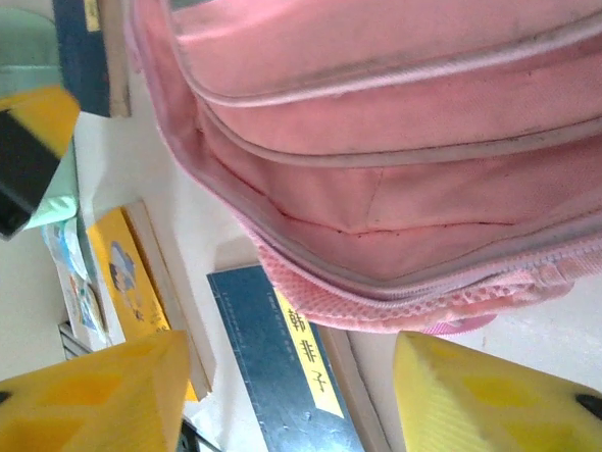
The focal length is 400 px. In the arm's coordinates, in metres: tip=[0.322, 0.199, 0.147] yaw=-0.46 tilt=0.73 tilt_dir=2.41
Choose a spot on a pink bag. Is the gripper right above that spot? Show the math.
Pink bag: pixel (401, 124)
Going straight down, the gripper lands at: (425, 253)
Error right in the image ≈ -0.015 m
Error up in the image ≈ 0.046 m
Image right, in the arm's axes = (cos(yaw), sin(yaw)) = (cos(-0.46), sin(-0.46)) = (0.896, -0.444)
Image up, in the arm's axes = (-sin(yaw), cos(yaw)) = (0.444, 0.896)
Move = error right × image right + error up × image up = -0.015 × (0.896, -0.444) + 0.046 × (0.444, 0.896) = (0.007, 0.048) m
Target = tip + move = (0.322, 0.199) + (0.007, 0.048) = (0.329, 0.247) m
Distance to move = √(0.007² + 0.048²) = 0.049 m
Lined up (within 0.02 m)? 0.049 ≥ 0.02, so no
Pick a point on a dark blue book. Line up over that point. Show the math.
Dark blue book: pixel (299, 405)
Going straight down, the gripper lands at: (425, 253)
Error right in the image ≈ -0.102 m
Error up in the image ≈ -0.168 m
Image right, in the arm's axes = (cos(yaw), sin(yaw)) = (cos(-0.46), sin(-0.46)) = (0.896, -0.444)
Image up, in the arm's axes = (-sin(yaw), cos(yaw)) = (0.444, 0.896)
Move = error right × image right + error up × image up = -0.102 × (0.896, -0.444) + (-0.168) × (0.444, 0.896) = (-0.166, -0.105) m
Target = tip + move = (0.322, 0.199) + (-0.166, -0.105) = (0.156, 0.094) m
Distance to move = √((-0.166)² + (-0.105)²) = 0.196 m
Lined up before moving (within 0.02 m)? 0.196 ≥ 0.02, so no
